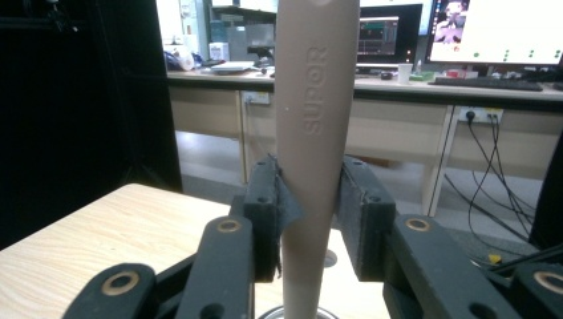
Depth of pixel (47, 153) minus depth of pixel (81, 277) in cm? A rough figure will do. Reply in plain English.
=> Pixel (47, 153) is farther by 76 cm.
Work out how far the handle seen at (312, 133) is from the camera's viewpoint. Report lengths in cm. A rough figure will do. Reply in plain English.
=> Its depth is about 9 cm.
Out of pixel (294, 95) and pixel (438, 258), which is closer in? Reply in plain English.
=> Pixel (438, 258) is closest.
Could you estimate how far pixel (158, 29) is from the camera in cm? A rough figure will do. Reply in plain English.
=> Close to 127 cm.
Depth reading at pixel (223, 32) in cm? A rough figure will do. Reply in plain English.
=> Estimated at 334 cm.
